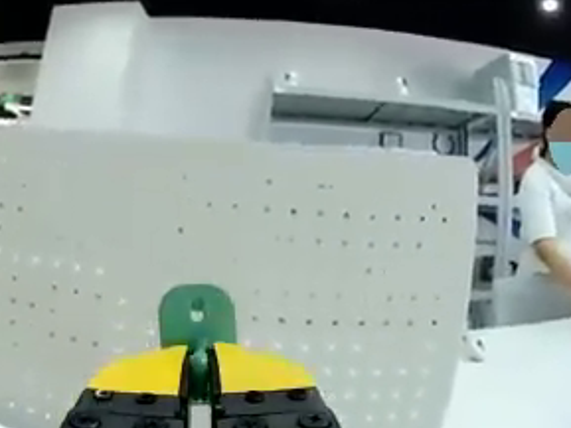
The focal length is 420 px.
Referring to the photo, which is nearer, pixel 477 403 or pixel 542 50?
pixel 477 403

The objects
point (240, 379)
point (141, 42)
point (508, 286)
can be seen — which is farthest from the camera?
point (141, 42)

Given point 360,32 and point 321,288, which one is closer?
point 321,288

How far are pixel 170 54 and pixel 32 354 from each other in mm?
2831

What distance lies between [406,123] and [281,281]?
8.640 ft

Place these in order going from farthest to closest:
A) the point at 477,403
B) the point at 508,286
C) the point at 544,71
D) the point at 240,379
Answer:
the point at 544,71, the point at 508,286, the point at 477,403, the point at 240,379

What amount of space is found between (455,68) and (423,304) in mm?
3110

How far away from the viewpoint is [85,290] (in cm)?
37.9

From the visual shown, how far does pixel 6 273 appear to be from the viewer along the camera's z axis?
37.4 cm

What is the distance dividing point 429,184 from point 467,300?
0.421 feet

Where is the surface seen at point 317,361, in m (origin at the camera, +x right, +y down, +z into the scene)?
(0.035, 0.145, 0.391)

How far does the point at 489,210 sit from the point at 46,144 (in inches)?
119.45

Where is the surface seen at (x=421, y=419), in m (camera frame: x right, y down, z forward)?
(0.155, 0.223, 0.398)

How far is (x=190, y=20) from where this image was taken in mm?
2842

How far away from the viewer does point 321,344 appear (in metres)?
0.392

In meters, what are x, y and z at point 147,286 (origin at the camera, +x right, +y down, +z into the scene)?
(-0.130, 0.073, 0.384)

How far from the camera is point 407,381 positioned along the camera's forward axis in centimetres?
39.7

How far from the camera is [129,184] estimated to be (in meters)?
0.384

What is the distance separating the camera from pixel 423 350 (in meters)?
0.398

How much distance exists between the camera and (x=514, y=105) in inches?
96.39

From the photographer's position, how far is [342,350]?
39.3 centimetres

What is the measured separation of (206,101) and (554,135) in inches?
87.62

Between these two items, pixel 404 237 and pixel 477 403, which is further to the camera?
pixel 477 403
